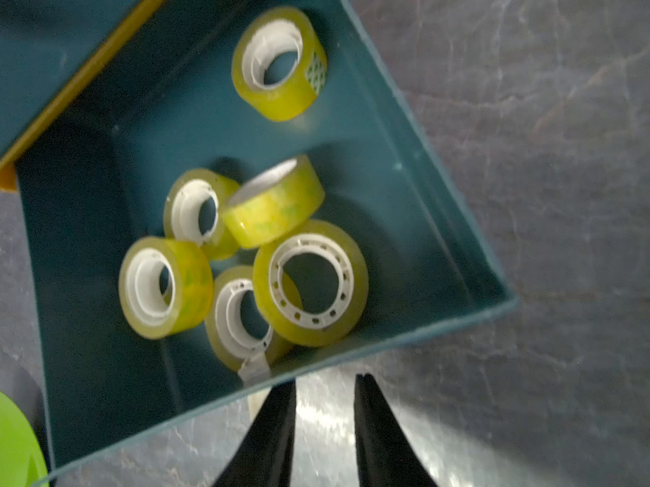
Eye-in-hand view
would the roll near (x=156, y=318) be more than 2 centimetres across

Yes.

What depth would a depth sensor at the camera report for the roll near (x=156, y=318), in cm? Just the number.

13.2

